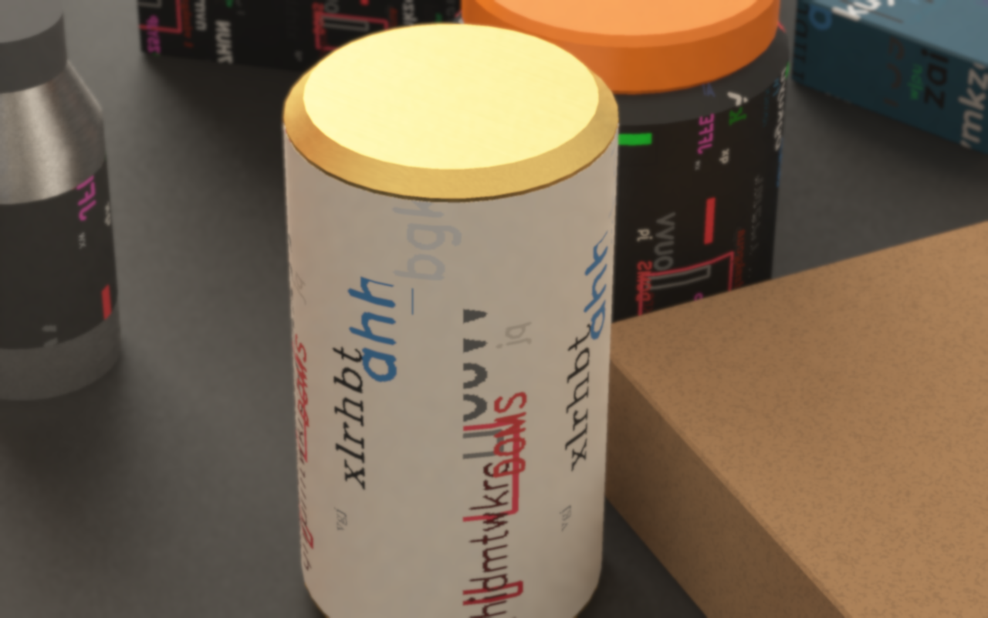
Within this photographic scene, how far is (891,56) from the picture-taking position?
29.70 inches

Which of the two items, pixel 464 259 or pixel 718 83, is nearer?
pixel 464 259

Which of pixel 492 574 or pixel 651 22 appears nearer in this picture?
pixel 492 574

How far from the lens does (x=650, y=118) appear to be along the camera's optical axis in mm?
602

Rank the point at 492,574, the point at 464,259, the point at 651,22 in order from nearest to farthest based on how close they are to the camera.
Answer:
the point at 464,259 < the point at 492,574 < the point at 651,22

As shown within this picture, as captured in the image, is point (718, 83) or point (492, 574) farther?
point (718, 83)

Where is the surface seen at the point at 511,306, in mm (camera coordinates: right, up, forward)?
(3, 1, 517)

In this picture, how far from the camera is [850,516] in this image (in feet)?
1.798

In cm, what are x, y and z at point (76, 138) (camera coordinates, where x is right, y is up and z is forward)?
(-9.7, 3.9, 61.9)

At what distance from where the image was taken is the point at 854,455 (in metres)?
0.565

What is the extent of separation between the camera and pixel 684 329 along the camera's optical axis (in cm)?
60.4

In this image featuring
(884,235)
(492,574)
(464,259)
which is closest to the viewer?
(464,259)

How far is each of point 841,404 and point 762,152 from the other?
0.242ft

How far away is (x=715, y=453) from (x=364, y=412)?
8.0cm

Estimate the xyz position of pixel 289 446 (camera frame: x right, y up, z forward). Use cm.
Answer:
(-4.9, -3.2, 63.3)

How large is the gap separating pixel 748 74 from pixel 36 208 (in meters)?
0.167

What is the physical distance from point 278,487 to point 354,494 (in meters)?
0.076

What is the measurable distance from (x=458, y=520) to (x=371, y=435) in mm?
26

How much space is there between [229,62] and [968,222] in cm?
22.3

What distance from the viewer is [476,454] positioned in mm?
535

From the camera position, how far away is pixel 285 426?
0.640 meters

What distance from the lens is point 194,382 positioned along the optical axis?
25.77 inches

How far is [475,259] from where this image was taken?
1.669 feet
